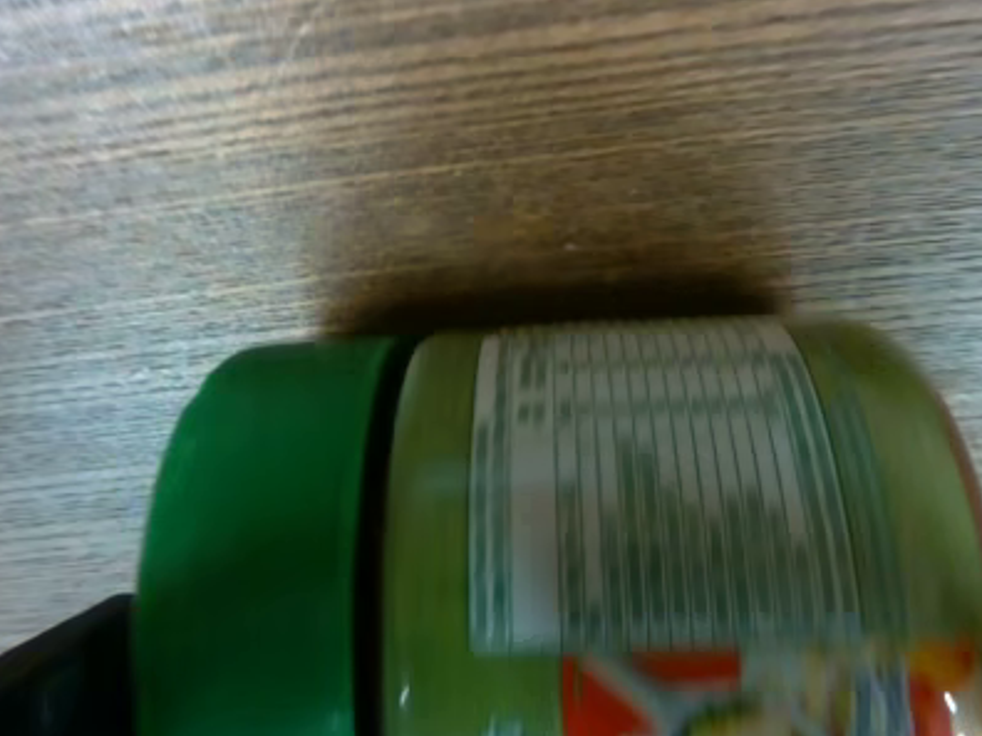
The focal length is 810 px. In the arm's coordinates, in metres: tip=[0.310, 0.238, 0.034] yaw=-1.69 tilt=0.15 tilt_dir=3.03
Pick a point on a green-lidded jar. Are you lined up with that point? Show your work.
Green-lidded jar: at (561, 556)
Where the gripper would land: (545, 399)
Gap right in the image ≈ 0.002 m
Gap up in the image ≈ 0.022 m (measured in the arm's xy plane; from this camera angle, the point appears below the landing spot)
Image right, in the arm's axes = (cos(yaw), sin(yaw)) = (cos(-1.69), sin(-1.69)) = (-0.119, -0.993)
Image up, in the arm's axes = (-sin(yaw), cos(yaw)) = (0.993, -0.119)
Move = gap right × image right + gap up × image up = 0.002 × (-0.119, -0.993) + 0.022 × (0.993, -0.119) = (0.022, -0.005) m
Target = tip + move = (0.310, 0.238) + (0.022, -0.005) = (0.332, 0.233) m
Distance to move = √(0.022² + (-0.005)²) = 0.023 m
Lined up (within 0.02 m)? 0.023 ≥ 0.02, so no
